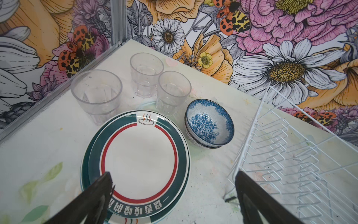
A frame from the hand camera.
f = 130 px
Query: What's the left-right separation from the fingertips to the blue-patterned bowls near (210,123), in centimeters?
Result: It's 9.9 centimeters right.
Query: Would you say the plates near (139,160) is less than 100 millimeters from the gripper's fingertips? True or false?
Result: False.
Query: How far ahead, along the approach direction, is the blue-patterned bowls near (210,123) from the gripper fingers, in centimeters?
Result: 22.1 centimeters or so.
